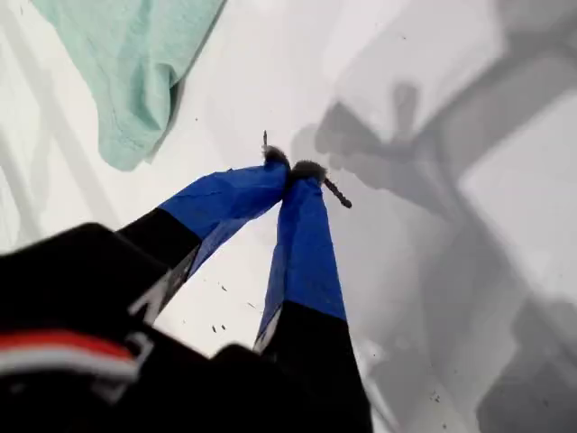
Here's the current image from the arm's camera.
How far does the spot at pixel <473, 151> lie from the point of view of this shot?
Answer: ~6.5 inches
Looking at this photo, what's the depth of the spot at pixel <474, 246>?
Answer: ~6.9 inches
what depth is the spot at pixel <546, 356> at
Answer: ~6.6 inches
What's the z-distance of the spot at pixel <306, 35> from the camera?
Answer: ~7.9 inches
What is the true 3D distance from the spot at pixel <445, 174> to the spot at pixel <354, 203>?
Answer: ~1.8 inches
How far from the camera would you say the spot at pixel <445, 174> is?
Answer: ~6.9 inches
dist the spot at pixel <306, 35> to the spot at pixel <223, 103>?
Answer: ~2.6 inches
